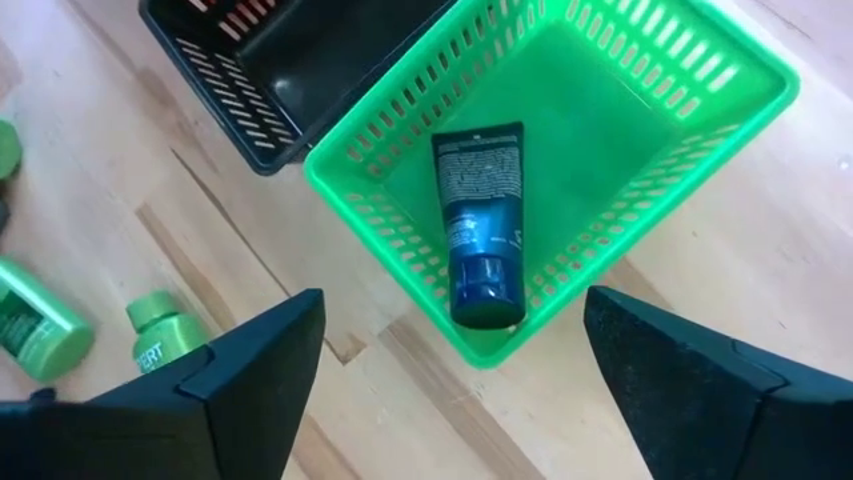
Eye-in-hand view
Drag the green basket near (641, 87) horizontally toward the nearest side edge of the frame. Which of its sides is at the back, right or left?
Left
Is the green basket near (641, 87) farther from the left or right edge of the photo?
Left
